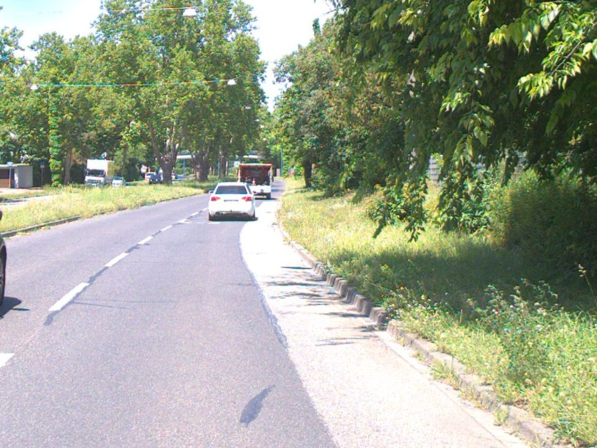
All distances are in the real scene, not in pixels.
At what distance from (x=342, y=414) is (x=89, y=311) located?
5517 mm

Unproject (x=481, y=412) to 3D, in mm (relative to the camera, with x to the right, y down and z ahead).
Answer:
(1235, 1216, 6936)

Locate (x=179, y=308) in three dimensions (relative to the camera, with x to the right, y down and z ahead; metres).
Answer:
(-1.45, 0.98, 12.00)

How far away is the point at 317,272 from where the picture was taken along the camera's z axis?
17.1 meters

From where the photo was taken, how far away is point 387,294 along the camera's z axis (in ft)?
38.8

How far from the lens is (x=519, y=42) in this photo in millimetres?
7778

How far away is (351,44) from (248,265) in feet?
24.8

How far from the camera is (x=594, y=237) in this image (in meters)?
12.9

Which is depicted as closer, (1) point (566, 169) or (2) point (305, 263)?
(1) point (566, 169)

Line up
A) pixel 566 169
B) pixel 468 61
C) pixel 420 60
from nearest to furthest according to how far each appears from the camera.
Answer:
pixel 468 61
pixel 420 60
pixel 566 169

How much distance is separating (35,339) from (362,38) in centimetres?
557

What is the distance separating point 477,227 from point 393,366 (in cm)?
1232

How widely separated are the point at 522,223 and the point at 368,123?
987 inches

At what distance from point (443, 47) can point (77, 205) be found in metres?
31.7

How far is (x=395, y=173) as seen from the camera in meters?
14.1

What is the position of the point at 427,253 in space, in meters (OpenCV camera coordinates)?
(2.00, 0.43, 15.70)

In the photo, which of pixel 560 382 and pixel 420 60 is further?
pixel 420 60

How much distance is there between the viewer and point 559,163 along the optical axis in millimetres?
13730

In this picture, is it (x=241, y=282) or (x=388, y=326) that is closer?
(x=388, y=326)

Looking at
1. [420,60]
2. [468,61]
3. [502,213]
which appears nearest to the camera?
[468,61]

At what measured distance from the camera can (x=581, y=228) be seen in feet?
41.6

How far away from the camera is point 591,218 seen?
13248mm

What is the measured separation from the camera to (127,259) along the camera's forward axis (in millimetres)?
19435
